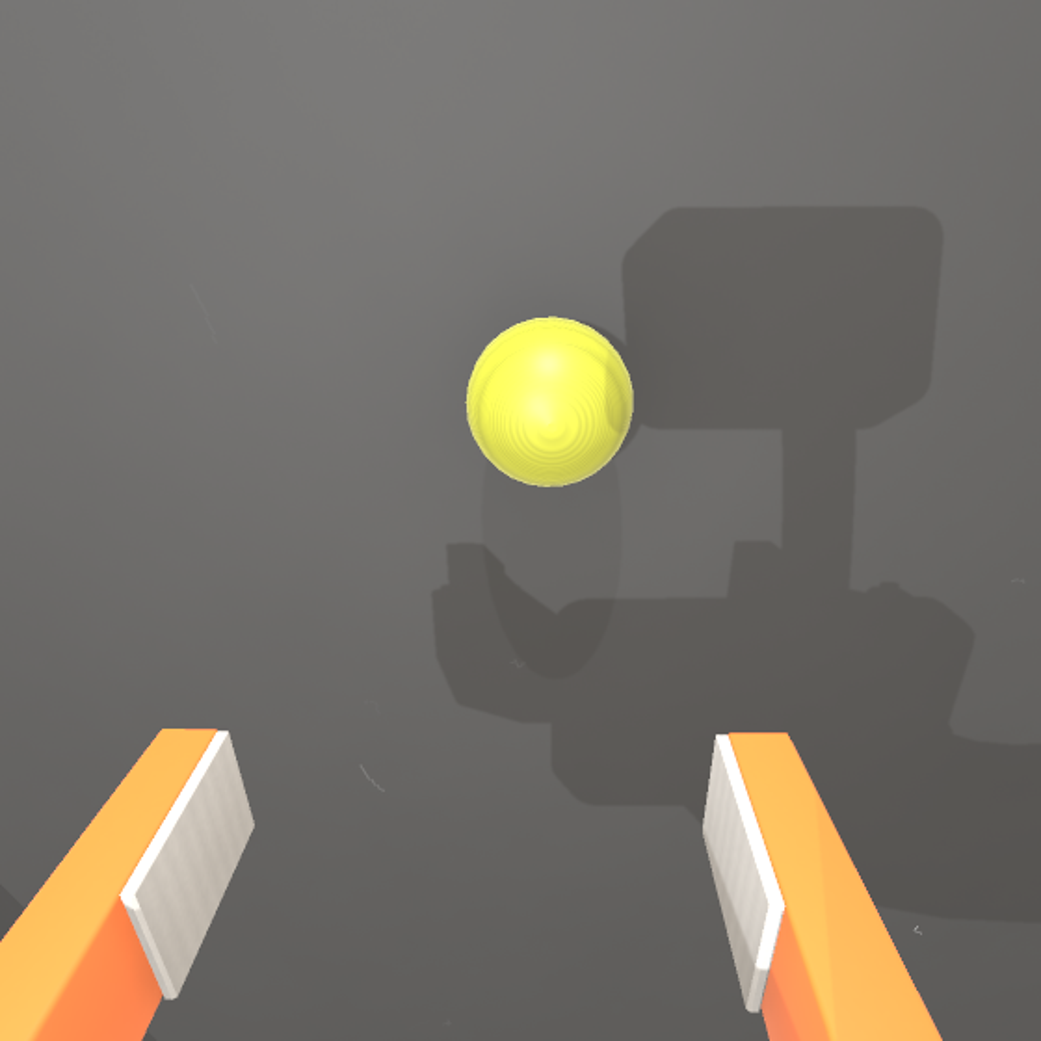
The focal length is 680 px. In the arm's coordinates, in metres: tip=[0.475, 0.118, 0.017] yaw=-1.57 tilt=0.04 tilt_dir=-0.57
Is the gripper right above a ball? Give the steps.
Ball: pixel (549, 402)
Going straight down, the gripper lands at: (500, 491)
Offset right in the image ~ 0.012 m
Offset up in the image ~ 0.035 m
Image right, in the arm's axes = (cos(yaw), sin(yaw)) = (cos(-1.57), sin(-1.57)) = (0.001, -1.000)
Image up, in the arm's axes = (-sin(yaw), cos(yaw)) = (1.000, 0.001)
Move = offset right * image right + offset up * image up = 0.012 * (0.001, -1.000) + 0.035 * (1.000, 0.001) = (0.035, -0.012) m
Goal = tip + move = (0.475, 0.118) + (0.035, -0.012) = (0.510, 0.106) m
Distance to move = sqrt(0.035**2 + (-0.012)**2) = 0.037 m
Lined up (within 0.02 m)? 0.037 >= 0.02, so no
